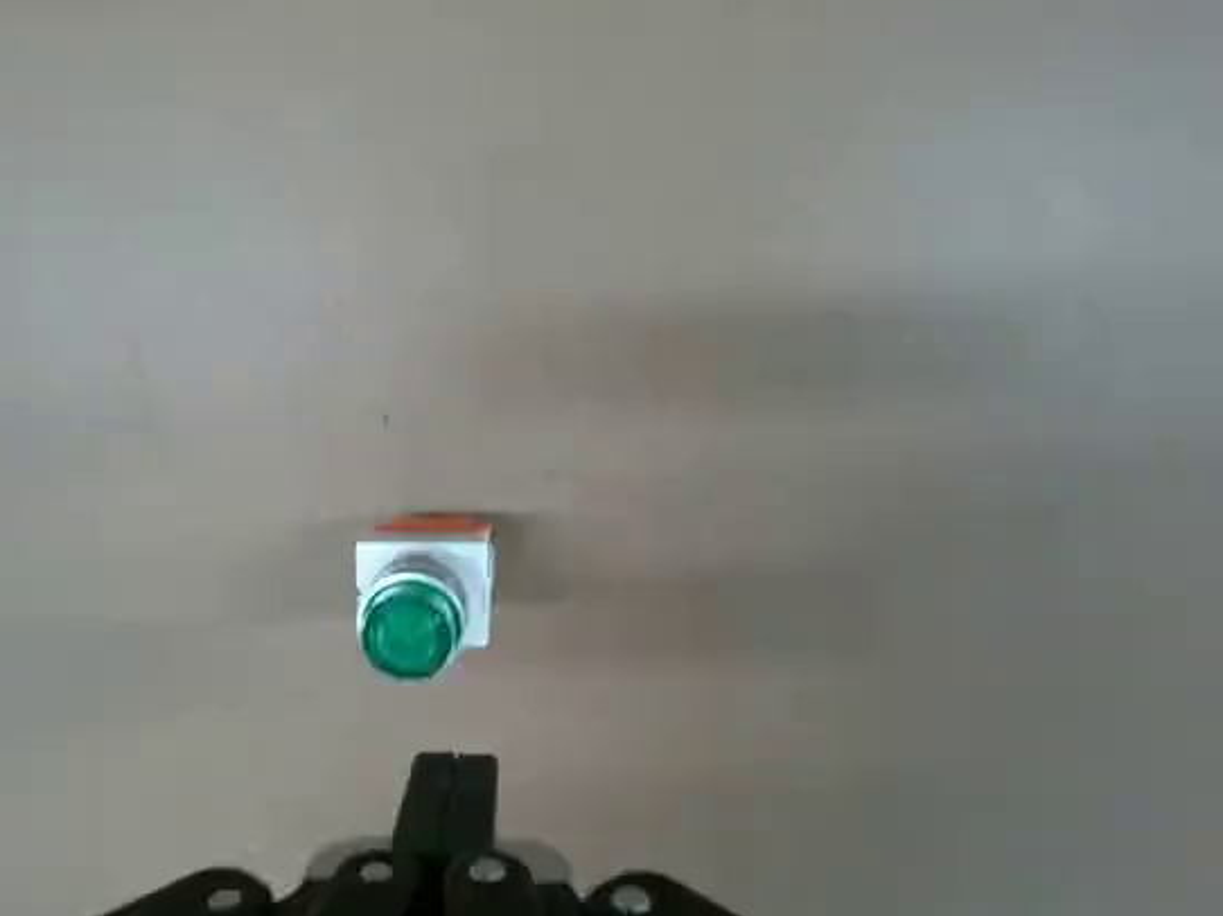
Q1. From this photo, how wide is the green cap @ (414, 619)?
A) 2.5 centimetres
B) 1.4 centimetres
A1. A) 2.5 centimetres

